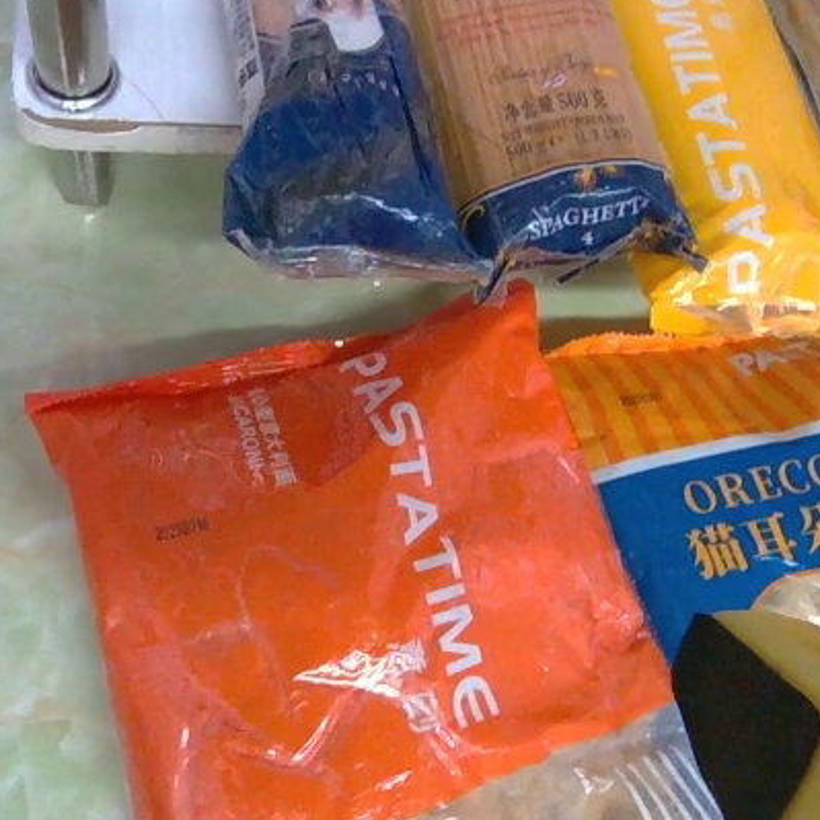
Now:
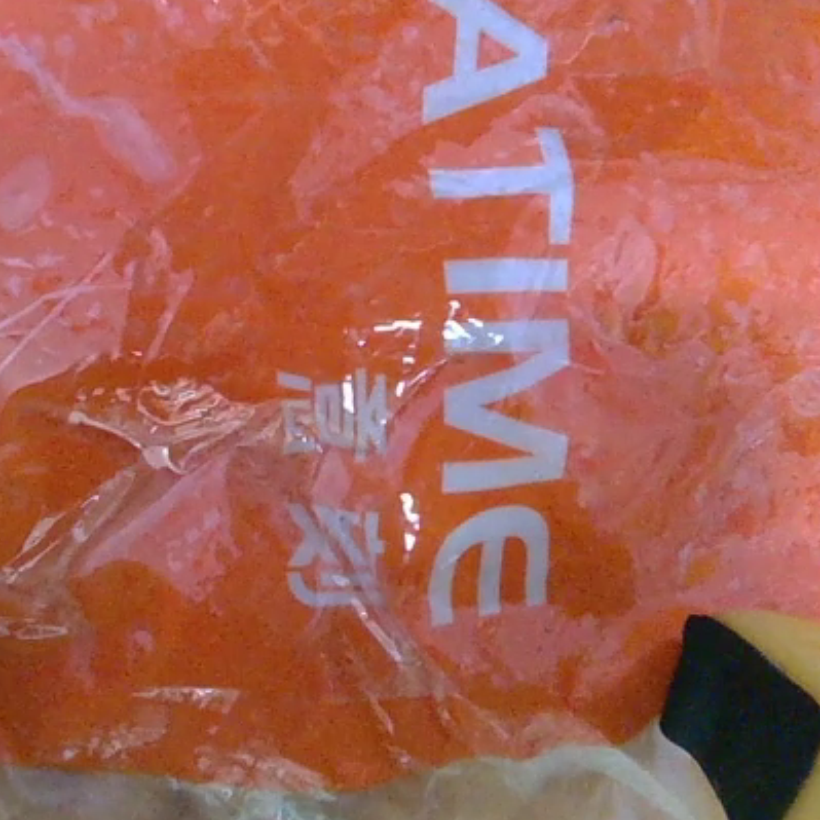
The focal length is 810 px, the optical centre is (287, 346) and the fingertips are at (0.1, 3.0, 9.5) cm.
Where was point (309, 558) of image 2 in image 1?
[413, 715]
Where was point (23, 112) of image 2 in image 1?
[279, 572]
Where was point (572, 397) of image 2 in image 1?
[478, 631]
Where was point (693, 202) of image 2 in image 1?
[497, 550]
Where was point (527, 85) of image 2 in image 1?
[433, 523]
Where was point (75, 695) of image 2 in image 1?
[339, 801]
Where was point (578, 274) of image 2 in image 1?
[467, 587]
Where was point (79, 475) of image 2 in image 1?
[327, 701]
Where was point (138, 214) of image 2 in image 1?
[329, 601]
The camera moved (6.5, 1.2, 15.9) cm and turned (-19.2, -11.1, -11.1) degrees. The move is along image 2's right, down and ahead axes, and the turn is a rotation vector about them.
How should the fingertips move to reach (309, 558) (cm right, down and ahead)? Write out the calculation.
Same point in image 1: (413, 715)
Lens distortion: small
Corrected for the turn = (413, 715) rotated by (19.2, 11.1, 11.1) degrees = (515, 461)
Disparity in x = 515 - 309 = 206 px
Pixels from centre = 515 - 287 = 228 px
Depth = (focal length × move right - pixels from centre × move ahead) / disparity = (810 × 6.5 - 228 × 15.9) / 206 = (5265 - 3625.2) / 206 = 1639.8 / 206 = 8.0 cm
Right of the camera = (x - centre x) × depth / focal length = (309 - 287) × 8.0 / 810 = 0.2 cm
Down from the camera = (y - centre y) × depth / focal length = (558 - 346) × 8.0 / 810 = 2.1 cm
Offset = (right, down, depth) - fingertips = (0.2, 2.1, 8.0) - (0.1, 3.0, 9.5) = (0.1, -0.9, -1.5) cm
Would closing now pinch that exact spot? maybe
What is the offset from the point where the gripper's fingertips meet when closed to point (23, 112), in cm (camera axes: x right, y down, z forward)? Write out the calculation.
Same point in image 1: (279, 572)
Lens distortion: small
Corrected for the turn = (279, 572) rotated by (19.2, 11.1, 11.1) degrees = (419, 306)
Disparity in x = 419 - 23 = 396 px
Pixels from centre = 419 - 287 = 132 px
Depth = (focal length × move right - pixels from centre × move ahead) / disparity = (810 × 6.5 - 132 × 15.9) / 396 = (5265 - 2098.8) / 396 = 3166.2 / 396 = 8.0 cm
Right of the camera = (x - centre x) × depth / focal length = (23 - 287) × 8.0 / 810 = -2.6 cm
Down from the camera = (y - centre y) × depth / focal length = (112 - 346) × 8.0 / 810 = -2.3 cm
Offset = (right, down, depth) - fingertips = (-2.6, -2.3, 8.0) - (0.1, 3.0, 9.5) = (-2.7, -5.3, -1.5) cm
Would closing now pinch that exact spot? no
